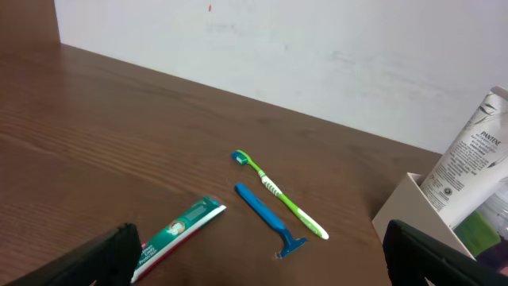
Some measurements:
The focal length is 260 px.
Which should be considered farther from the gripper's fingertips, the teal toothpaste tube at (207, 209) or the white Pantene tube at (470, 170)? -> The white Pantene tube
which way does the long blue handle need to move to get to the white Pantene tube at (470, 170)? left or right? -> Right
